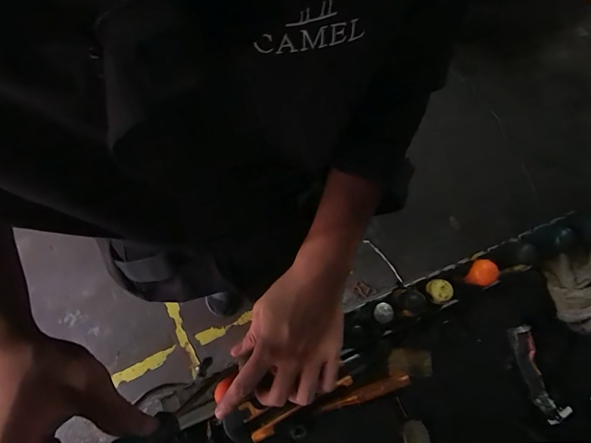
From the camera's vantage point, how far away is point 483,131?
1.584 m

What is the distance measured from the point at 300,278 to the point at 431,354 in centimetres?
19.3

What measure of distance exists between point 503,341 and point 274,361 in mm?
274

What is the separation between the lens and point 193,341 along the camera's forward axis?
51.59 inches

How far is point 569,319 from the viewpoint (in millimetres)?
406

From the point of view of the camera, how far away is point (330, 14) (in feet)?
0.544

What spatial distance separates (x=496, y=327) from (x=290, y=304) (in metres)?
0.256

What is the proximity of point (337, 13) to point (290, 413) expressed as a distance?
1.195ft

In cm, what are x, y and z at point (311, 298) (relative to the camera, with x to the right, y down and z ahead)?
(1.5, 7.2, 32.7)

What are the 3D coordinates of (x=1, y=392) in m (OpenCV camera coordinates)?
(-0.180, 0.105, 0.213)

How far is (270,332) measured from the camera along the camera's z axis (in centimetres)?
32.4

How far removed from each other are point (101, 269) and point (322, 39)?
1444 millimetres

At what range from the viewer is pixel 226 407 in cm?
32.5

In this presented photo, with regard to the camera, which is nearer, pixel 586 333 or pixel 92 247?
pixel 586 333

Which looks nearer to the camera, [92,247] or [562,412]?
[562,412]

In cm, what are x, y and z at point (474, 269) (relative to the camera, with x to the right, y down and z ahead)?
(19.8, 5.3, 38.7)

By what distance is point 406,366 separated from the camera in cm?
39.8

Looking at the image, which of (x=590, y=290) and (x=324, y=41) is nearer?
(x=324, y=41)

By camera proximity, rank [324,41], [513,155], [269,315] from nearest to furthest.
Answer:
[324,41]
[269,315]
[513,155]

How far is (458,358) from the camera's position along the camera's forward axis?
0.402 meters

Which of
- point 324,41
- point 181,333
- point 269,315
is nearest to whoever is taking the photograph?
point 324,41

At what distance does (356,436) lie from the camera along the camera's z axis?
372 millimetres

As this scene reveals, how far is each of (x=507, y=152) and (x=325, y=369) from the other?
1.647 metres
